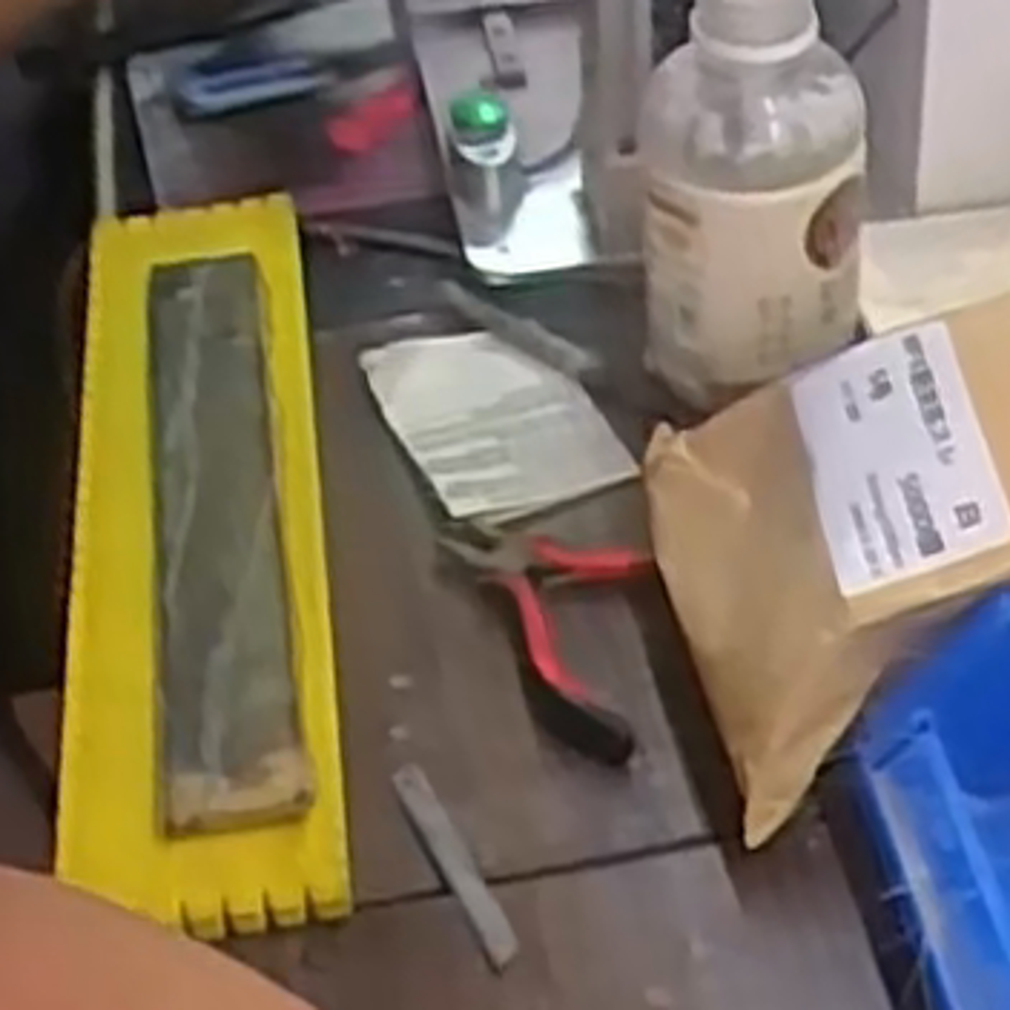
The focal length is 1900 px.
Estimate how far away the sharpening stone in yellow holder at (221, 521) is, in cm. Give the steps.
Edges: (165, 212), (207, 937)
Real span ≈ 24.5 cm
Span in pixels = √((207 − 165)² + (937 − 212)²) = 726 px
Distance = focal length × real span / span in pixels = 1900 × 24.5 / 726 = 64.1 cm
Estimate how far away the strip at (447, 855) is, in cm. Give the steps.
Edges: (401, 767), (511, 961)
Real span ≈ 6.4 cm
Span in pixels = √((511 − 401)² + (961 − 767)²) = 223 px
Distance = focal length × real span / span in pixels = 1900 × 6.4 / 223 = 54.5 cm
